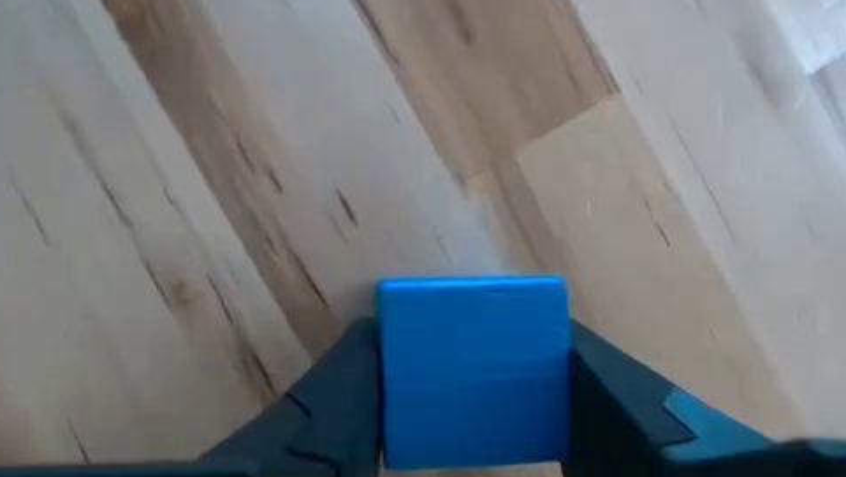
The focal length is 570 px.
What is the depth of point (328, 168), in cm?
11.9
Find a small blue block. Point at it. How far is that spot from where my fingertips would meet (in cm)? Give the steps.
Where the fingertips would meet: at (464, 345), depth ≈ 10.9 cm
Small blue block: at (474, 328), depth ≈ 9.1 cm
Forward = object depth − fingertip depth = 9.1 − 10.9 = -1.8 cm
Right of the fingertips ≈ 0.0 cm
Down from the fingertips ≈ -0.6 cm
Total distance = √(forward² + right² + down²) = √((-1.8)² + 0.0² + (-0.6)²) = 1.9 cm
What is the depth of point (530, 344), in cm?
9.1
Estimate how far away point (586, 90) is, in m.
0.13
